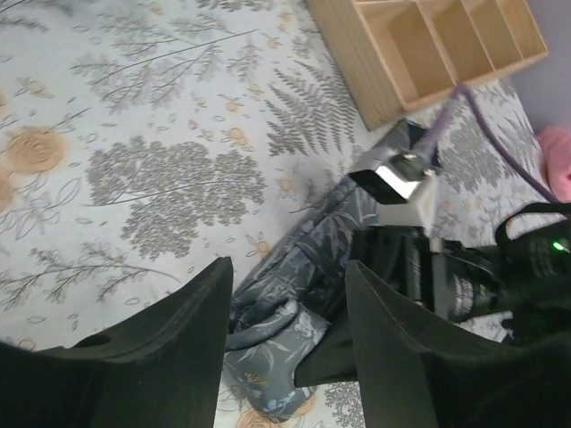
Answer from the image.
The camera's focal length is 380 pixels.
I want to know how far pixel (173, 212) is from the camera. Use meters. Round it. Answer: Approximately 0.28m.
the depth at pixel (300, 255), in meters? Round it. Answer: It's 0.32m away.
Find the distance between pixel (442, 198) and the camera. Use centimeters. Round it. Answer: About 45cm from the camera.
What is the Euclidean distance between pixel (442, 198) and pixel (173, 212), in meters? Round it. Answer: ~0.32m
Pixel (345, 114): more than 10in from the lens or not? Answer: yes
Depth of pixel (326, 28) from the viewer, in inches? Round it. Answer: Pixel (326, 28) sits about 16in away.
